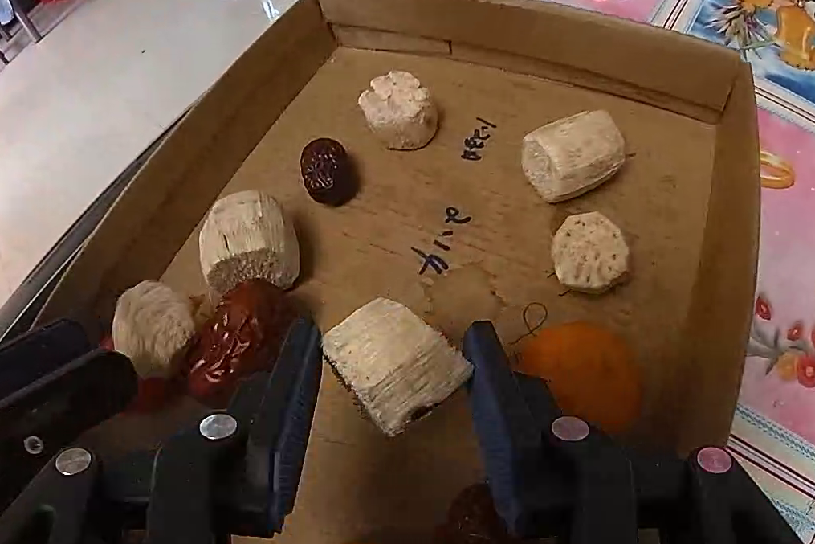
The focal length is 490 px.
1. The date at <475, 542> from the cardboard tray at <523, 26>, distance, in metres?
Roughly 0.185m
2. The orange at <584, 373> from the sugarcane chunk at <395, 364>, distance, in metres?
Roughly 0.047m
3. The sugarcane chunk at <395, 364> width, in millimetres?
Roughly 24mm
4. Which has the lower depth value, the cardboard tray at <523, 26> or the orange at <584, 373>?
The orange
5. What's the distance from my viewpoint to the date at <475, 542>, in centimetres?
Roughly 9.8cm
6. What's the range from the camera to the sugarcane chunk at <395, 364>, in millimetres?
Roughly 103mm
